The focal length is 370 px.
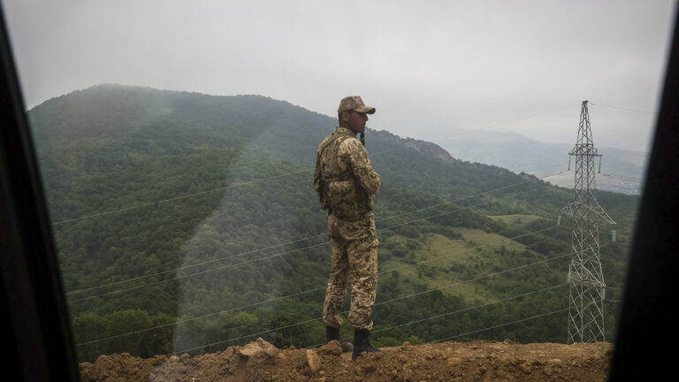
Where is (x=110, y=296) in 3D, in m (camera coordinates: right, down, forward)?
(-5.14, 2.37, 8.24)

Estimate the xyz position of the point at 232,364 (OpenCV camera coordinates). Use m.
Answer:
(-1.24, 2.00, 4.25)

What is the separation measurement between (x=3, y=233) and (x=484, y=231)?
19563 millimetres

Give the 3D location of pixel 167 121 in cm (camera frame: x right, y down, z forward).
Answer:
(-852, -344, 1823)

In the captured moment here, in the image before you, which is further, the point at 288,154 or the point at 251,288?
the point at 288,154

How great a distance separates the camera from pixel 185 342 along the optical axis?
255 inches

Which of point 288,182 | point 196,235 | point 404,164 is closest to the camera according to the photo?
point 196,235

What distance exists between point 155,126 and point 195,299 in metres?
10.8

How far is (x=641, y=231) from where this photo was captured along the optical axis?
3.37ft

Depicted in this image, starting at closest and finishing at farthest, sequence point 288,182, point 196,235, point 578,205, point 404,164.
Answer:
1. point 578,205
2. point 196,235
3. point 288,182
4. point 404,164

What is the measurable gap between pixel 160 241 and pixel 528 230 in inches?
569

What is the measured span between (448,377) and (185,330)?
209 inches

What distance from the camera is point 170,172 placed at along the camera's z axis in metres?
14.8

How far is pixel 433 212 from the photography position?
18.5 metres

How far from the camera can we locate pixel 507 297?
15.4 metres

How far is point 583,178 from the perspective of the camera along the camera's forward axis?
9164 millimetres

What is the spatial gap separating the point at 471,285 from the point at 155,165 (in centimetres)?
1463

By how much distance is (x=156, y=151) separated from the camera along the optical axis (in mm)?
15633

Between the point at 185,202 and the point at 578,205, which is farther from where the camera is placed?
the point at 185,202

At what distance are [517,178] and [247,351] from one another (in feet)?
54.8

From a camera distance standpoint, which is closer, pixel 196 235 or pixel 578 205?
pixel 578 205

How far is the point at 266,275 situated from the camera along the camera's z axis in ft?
38.0

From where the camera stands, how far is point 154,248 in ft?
33.5
